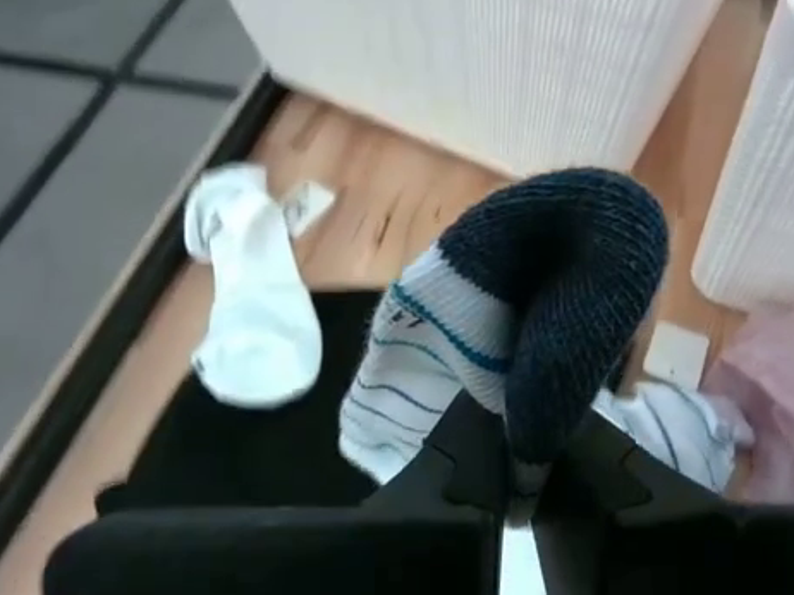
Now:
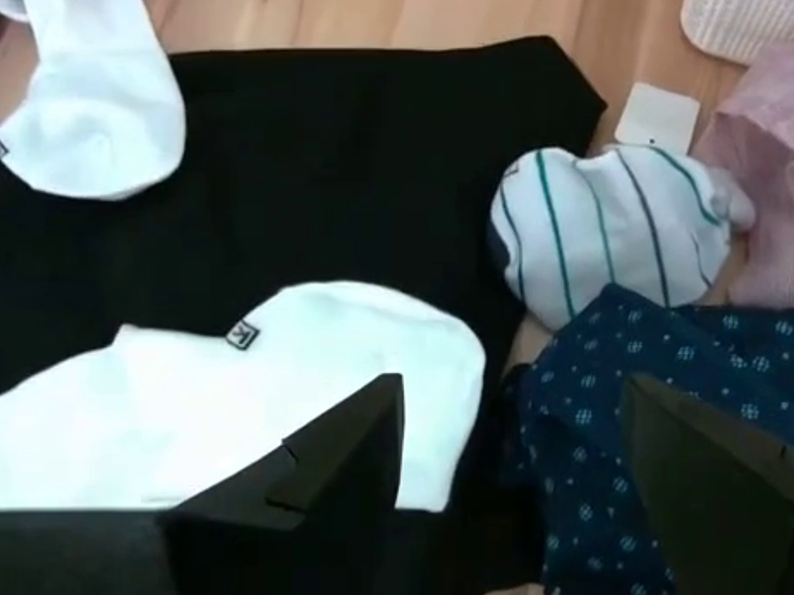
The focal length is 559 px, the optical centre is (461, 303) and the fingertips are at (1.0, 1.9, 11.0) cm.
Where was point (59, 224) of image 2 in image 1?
[227, 429]
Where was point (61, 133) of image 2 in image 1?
[237, 356]
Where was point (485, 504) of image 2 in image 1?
out of view
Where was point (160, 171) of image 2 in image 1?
[303, 386]
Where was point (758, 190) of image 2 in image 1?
[756, 415]
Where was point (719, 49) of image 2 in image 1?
[721, 299]
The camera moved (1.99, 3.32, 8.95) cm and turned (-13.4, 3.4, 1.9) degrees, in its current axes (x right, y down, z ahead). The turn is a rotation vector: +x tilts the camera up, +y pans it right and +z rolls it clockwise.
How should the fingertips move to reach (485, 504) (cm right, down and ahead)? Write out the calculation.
In image 1: out of view, so can't triangulate
Depth ≈ 20.1 cm
Right of the camera = (x - centre x) * depth / focal length = (485 - 461) * 20.1 / 559 = 0.9 cm
Down from the camera = (y - centre y) * depth / focal length = (504 - 303) * 20.1 / 559 = 7.2 cm
Offset = (right, down, depth) - fingertips = (0.9, 7.2, 20.1) - (1.0, 1.9, 11.0) = (-0.1, 5.3, 9.1) cm
If I closed now, would that point be between the fingertips? no
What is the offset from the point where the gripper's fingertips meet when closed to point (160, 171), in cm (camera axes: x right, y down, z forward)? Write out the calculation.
In image 1: (303, 386)
Lens distortion: small
Corrected for the turn = (303, 386) rotated by (13.4, -3.4, -1.9) degrees = (269, 261)
Parallax in x = 269 - 160 = 109 px
Pixels from centre = 269 - 461 = -192 px
Depth = (focal length * move right - pixels from centre * move ahead) / parallax = (559 * 1.99 - (-192) * 8.95) / 109 = (1112.41 - (-1718.4)) / 109 = 2830.81 / 109 = 26.0 cm
Right of the camera ≈ -14.2 cm
Down from the camera ≈ -6.2 cm
Offset = (right, down, depth) - fingertips = (-14.2, -6.2, 26.0) - (1.0, 1.9, 11.0) = (-15.2, -8.1, 15.0) cm
If I closed now, would that point be between the fingertips? no
